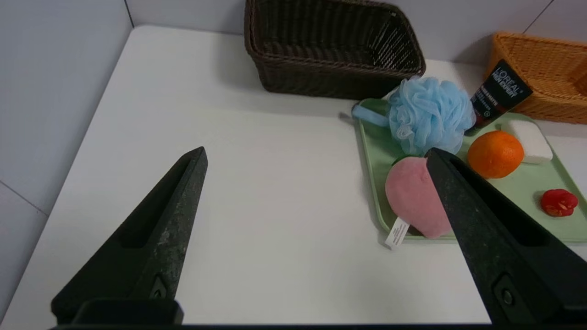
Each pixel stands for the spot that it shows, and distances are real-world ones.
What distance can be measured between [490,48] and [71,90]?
0.81m

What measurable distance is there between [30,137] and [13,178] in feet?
0.18

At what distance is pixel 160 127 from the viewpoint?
46.5 centimetres

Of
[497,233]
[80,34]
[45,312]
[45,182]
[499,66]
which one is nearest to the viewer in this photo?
[497,233]

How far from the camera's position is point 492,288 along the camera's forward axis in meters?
0.08

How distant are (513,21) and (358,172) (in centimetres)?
48.1

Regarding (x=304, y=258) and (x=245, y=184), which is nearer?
(x=304, y=258)

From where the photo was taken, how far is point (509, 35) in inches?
24.04

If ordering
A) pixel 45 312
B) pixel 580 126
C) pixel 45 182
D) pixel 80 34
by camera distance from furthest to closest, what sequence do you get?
pixel 580 126 > pixel 80 34 > pixel 45 182 > pixel 45 312

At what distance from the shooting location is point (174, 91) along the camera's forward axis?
51.1cm

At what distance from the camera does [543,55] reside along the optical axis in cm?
64.1

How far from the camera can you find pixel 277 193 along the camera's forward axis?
0.43 m

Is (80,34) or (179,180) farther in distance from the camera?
(80,34)

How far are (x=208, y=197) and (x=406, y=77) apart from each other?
1.156ft

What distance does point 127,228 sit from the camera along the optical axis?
0.08 metres

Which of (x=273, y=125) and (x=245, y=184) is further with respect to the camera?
(x=273, y=125)

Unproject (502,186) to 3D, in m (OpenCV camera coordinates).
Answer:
(0.351, 0.039, 0.486)

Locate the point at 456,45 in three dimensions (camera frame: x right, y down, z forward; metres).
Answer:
(0.362, -0.256, 0.639)

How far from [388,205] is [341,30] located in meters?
0.36

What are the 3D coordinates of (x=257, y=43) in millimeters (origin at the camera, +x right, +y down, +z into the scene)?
(-53, -193, 475)

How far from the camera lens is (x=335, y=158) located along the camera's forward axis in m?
0.48

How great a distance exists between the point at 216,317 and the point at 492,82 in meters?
0.54

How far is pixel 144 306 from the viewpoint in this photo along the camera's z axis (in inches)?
2.34
